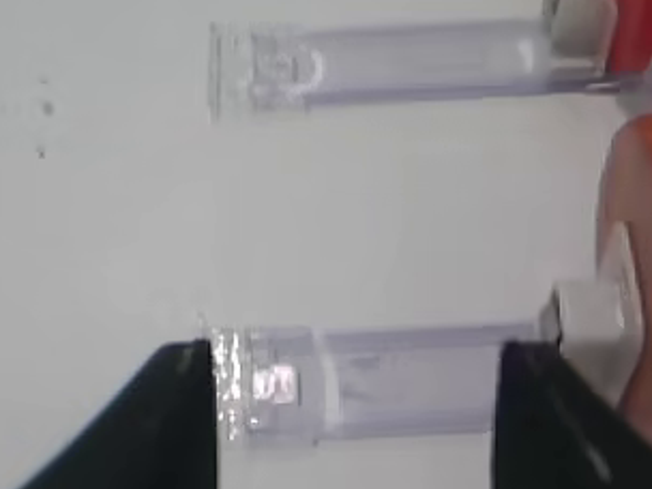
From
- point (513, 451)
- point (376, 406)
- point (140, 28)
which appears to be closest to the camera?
point (513, 451)

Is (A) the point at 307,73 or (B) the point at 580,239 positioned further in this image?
(A) the point at 307,73

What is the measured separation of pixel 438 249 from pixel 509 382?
0.240 m

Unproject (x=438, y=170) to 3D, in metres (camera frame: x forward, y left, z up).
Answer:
(0.366, -0.039, 0.026)

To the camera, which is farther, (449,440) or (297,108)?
(297,108)

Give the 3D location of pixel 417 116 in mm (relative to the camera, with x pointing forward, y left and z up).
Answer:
(378, -33, 46)

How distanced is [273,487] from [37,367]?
3.33 inches

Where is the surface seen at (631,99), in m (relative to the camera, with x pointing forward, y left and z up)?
(0.376, -0.111, 0.052)

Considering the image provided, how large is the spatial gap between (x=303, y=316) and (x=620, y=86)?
145 millimetres

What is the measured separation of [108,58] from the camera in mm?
399

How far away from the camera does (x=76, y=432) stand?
1.069 feet

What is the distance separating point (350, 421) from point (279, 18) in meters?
0.165

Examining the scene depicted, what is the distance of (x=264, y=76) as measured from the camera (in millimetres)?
391

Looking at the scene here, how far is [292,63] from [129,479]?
0.317 m

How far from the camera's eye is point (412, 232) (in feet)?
1.162

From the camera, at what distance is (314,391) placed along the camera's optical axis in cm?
32.8

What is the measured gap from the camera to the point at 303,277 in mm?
348

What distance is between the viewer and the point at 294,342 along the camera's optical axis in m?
0.337

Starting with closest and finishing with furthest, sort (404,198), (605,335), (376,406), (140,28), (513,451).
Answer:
(513,451)
(605,335)
(376,406)
(404,198)
(140,28)

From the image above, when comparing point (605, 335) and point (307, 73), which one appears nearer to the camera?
point (605, 335)

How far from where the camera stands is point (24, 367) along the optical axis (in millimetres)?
338

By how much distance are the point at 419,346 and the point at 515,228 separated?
5.4cm

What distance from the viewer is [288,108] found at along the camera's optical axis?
0.383 meters
